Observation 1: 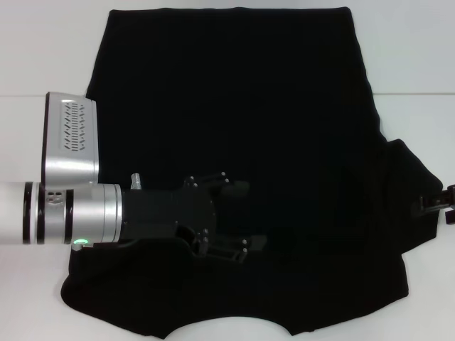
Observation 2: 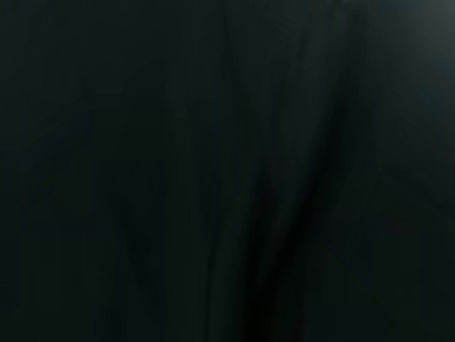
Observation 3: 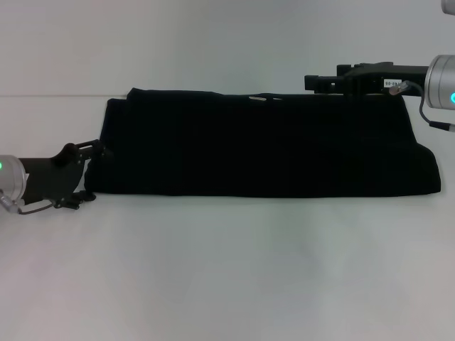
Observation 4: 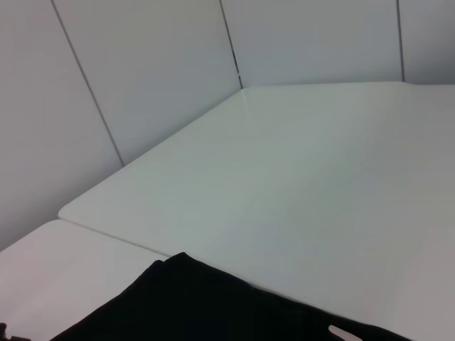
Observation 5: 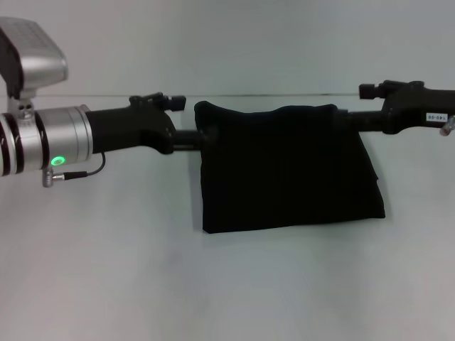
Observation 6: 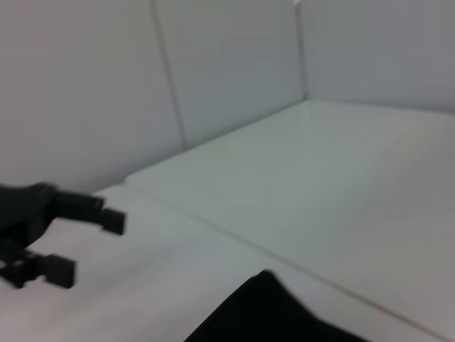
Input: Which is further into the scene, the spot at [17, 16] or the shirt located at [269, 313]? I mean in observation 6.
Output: The spot at [17, 16].
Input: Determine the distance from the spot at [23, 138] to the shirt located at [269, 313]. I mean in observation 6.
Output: Roughly 22.5 inches.
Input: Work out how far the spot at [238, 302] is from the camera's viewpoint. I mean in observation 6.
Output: Roughly 17.5 inches.
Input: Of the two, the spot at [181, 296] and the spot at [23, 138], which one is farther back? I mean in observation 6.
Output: The spot at [23, 138].
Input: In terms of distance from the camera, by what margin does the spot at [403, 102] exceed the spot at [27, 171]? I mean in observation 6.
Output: Roughly 7.7 inches.
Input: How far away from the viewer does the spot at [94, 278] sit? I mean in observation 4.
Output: Roughly 22.2 inches.
